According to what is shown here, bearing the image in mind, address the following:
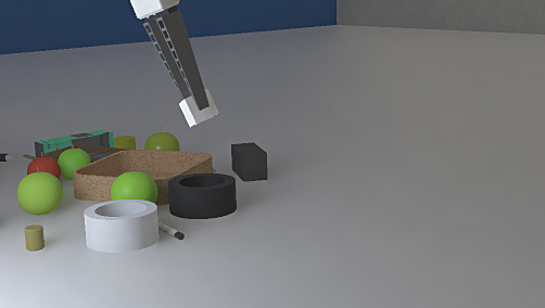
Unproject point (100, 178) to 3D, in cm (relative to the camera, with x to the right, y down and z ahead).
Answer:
(-29.7, 4.2, 140.7)

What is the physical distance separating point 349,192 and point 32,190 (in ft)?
1.753

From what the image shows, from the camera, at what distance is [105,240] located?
1150mm

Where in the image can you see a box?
[249, 162]

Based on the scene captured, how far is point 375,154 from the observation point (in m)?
1.716

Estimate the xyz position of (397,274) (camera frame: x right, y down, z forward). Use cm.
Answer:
(15.6, 15.1, 104.7)

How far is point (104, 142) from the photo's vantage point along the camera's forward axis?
183.4 centimetres

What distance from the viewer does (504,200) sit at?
1363 mm

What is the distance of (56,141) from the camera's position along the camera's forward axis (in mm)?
1757

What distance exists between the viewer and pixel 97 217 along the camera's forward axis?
115.6cm

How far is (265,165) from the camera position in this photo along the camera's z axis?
60.15 inches

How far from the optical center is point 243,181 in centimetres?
152.3

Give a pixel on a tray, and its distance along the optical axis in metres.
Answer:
(141, 162), 1.618 metres
